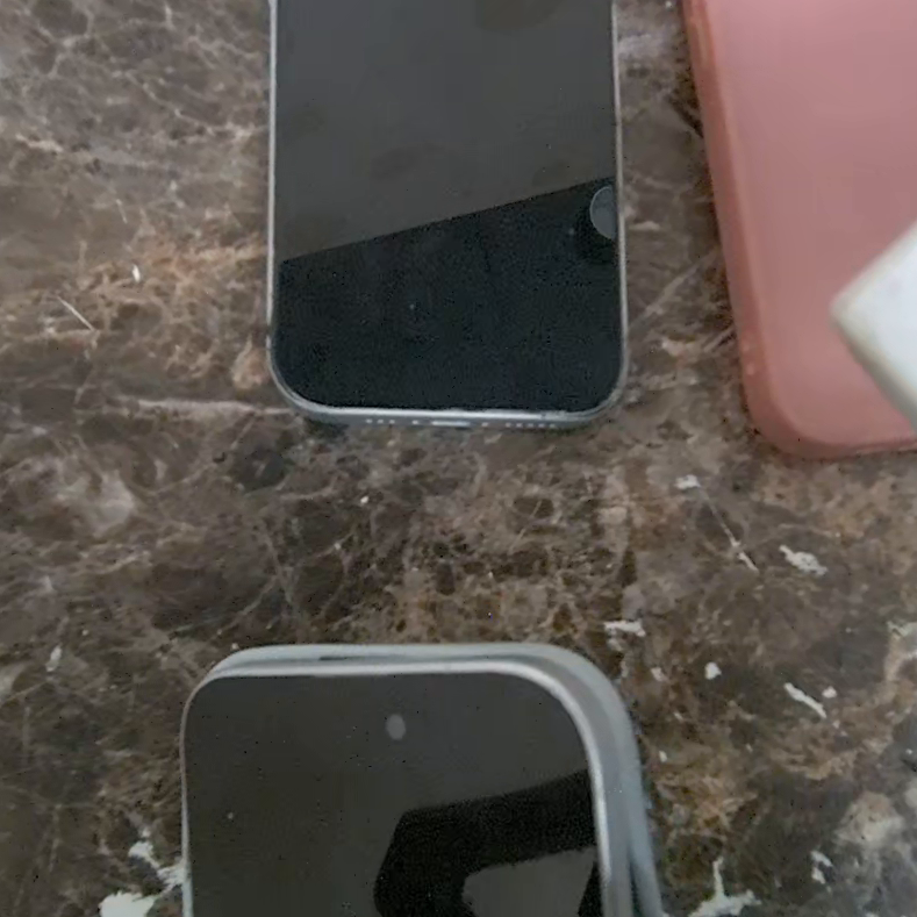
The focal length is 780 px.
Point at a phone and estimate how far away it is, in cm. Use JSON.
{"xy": [448, 309], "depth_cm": 15.3}
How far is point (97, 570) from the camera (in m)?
0.14
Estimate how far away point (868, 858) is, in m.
0.16
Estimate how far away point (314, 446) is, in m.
0.15
